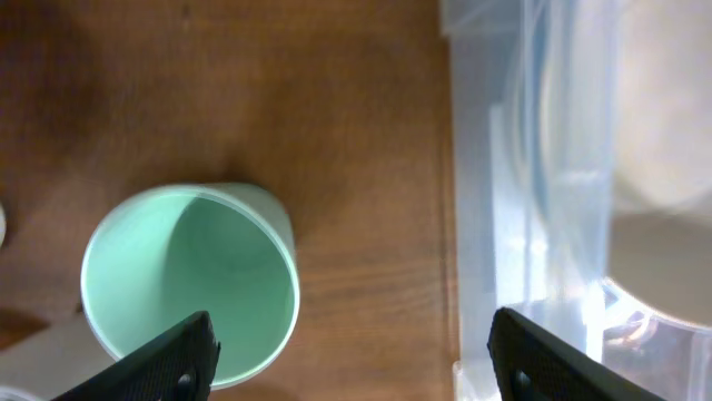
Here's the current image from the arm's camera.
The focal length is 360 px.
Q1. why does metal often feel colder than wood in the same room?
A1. metal conducts heat away from your skin faster than wood does.

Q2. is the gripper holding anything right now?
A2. no, its black fingers are open and don't seem to be holding anything.

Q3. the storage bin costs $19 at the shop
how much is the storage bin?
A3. $19

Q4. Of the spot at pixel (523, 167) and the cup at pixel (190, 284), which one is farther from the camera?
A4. The spot at pixel (523, 167).

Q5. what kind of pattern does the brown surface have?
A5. wood grain

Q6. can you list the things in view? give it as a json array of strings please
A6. ["pale green cup", "clear plastic container", "white round items", "brown wooden surface", "black gripper fingers"]

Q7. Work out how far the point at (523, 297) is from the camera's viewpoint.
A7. Around 9.1 inches.

